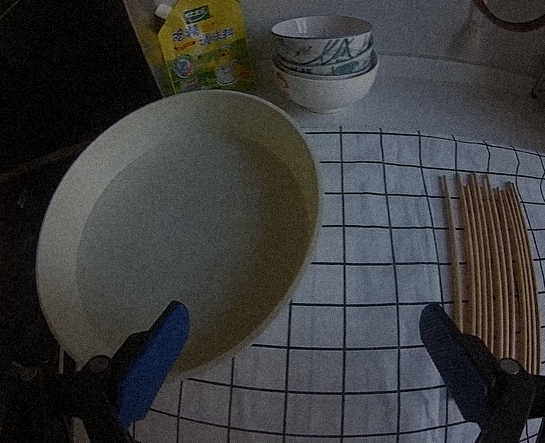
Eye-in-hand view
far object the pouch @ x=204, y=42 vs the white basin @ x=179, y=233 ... The pouch
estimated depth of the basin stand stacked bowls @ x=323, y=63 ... 26.9 cm
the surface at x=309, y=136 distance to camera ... 32.5 cm
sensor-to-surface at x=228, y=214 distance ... 27.2 cm
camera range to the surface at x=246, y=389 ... 21.4 cm
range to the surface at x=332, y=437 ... 18.3 cm
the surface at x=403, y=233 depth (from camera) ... 26.2 cm
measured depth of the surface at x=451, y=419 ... 16.9 cm
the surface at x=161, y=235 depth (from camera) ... 27.1 cm
